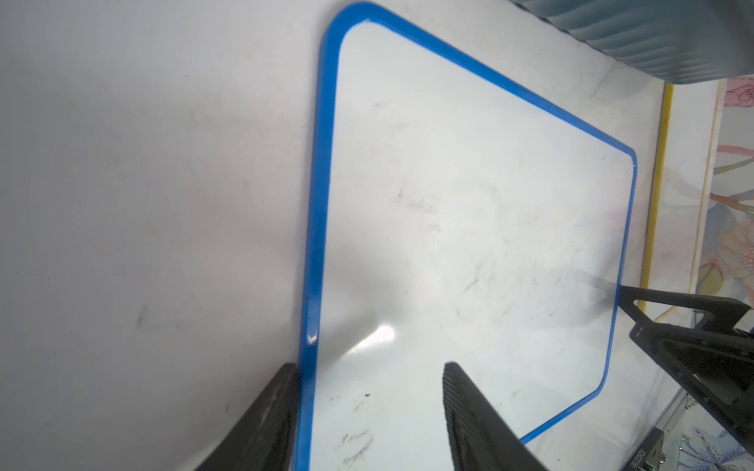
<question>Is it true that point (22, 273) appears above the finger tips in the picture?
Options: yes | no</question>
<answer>yes</answer>
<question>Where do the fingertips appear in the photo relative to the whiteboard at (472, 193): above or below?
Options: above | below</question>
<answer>below</answer>
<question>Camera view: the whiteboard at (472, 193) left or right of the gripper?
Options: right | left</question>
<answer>right</answer>
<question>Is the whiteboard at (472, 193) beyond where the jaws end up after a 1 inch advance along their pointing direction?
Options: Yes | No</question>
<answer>Yes</answer>
